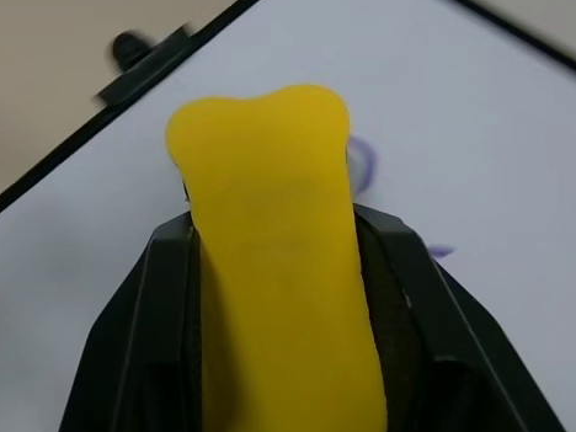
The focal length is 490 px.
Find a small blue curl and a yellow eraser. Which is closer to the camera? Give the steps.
Small blue curl: at (366, 161), depth ≈ 11.4 cm
Yellow eraser: at (281, 257), depth ≈ 8.5 cm
Comparison: 8.5 < 11.4
Answer: yellow eraser
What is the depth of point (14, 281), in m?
0.118
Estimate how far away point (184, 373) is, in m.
0.062
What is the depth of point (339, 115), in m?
0.096
